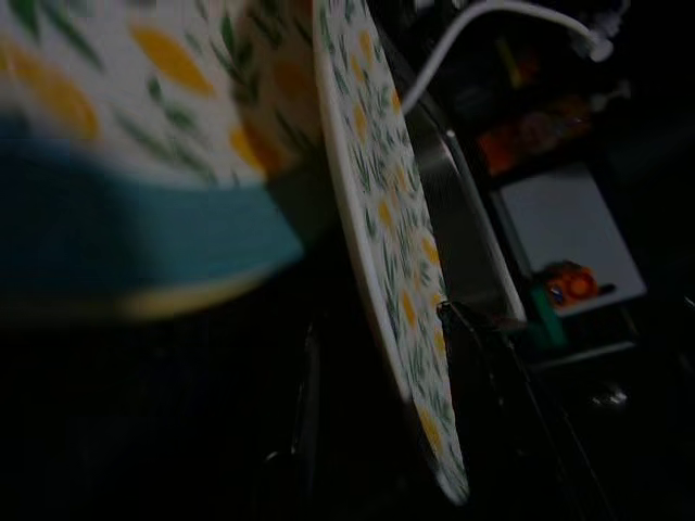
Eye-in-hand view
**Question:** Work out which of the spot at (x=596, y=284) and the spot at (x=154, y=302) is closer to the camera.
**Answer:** The spot at (x=154, y=302) is nearer the lens.

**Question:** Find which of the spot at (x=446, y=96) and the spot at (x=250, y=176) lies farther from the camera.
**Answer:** Probably the spot at (x=446, y=96).

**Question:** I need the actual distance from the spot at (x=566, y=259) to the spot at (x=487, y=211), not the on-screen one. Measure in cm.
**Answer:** Best guess: 22.8 cm.

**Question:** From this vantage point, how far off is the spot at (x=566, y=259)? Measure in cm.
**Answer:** About 85.8 cm.

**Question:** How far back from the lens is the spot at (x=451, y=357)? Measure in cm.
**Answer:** It's 9.9 cm away.

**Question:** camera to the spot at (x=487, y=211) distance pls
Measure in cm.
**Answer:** Depth: 75.6 cm.

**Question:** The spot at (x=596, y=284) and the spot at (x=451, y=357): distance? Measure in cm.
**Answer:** Estimated: 86.8 cm.

